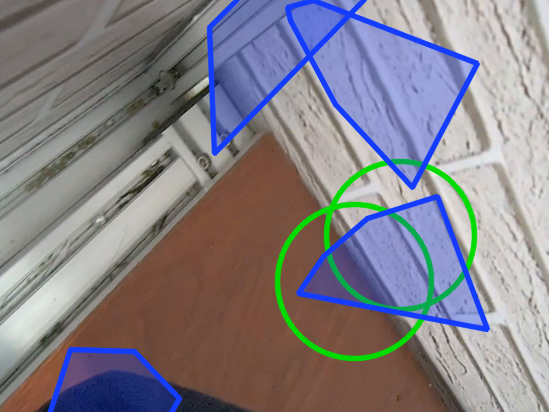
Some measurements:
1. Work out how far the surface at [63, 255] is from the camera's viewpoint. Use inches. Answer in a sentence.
The camera is separated from the surface at [63, 255] by 10.4 inches.
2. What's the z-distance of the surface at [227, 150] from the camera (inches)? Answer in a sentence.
From the viewpoint of this photo, the surface at [227, 150] is 13.8 inches away.
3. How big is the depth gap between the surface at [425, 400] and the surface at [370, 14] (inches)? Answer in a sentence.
The camera's distance to the surface at [425, 400] is greater than its distance to the surface at [370, 14] by 7.1 inches.
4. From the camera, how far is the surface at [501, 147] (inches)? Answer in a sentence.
The image puts the surface at [501, 147] at a depth of 10.1 inches.
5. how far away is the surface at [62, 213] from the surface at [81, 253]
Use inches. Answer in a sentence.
A string stretched from the surface at [81, 253] to the surface at [62, 213] would measure 1.1 inches.
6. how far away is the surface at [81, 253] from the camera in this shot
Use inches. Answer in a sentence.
The surface at [81, 253] has a depth from the camera of 10.6 inches.
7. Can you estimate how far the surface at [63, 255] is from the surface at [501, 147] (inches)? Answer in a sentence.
Taking depth into account, the surface at [501, 147] and the surface at [63, 255] are 10.9 inches apart.
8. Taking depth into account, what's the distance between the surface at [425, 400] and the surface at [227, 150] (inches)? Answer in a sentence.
The distance from the surface at [425, 400] to the surface at [227, 150] is 12.8 inches.
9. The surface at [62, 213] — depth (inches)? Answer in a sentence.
Seen from the camera, the surface at [62, 213] lies at a depth of 10.8 inches.
